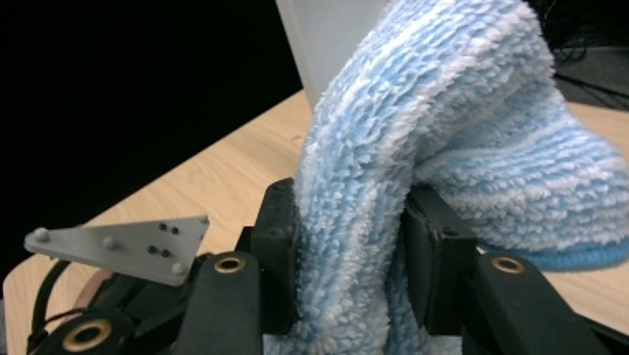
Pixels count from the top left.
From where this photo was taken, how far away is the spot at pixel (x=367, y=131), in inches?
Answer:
3.1 inches.
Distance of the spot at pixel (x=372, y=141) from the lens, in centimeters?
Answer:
It's 7.8 centimeters away.
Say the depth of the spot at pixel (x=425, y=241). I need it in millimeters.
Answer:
Roughly 77 millimeters from the viewpoint.
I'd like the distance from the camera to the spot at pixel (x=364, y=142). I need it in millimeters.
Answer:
It's 78 millimeters away.
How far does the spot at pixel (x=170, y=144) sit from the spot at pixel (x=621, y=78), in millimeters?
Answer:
Straight line: 1793 millimeters.
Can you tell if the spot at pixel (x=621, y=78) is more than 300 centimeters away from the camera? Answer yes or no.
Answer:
no
